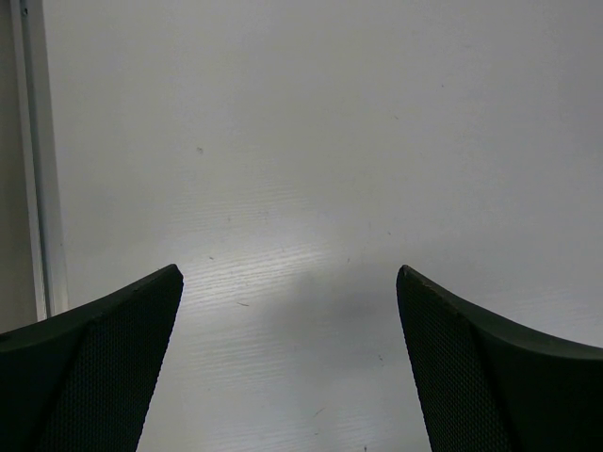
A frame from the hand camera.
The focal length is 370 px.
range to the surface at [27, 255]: 382 millimetres.
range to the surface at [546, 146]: 395 millimetres.
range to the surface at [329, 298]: 371 millimetres.
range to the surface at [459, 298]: 102 millimetres.
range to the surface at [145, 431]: 353 millimetres.
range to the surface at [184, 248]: 377 millimetres.
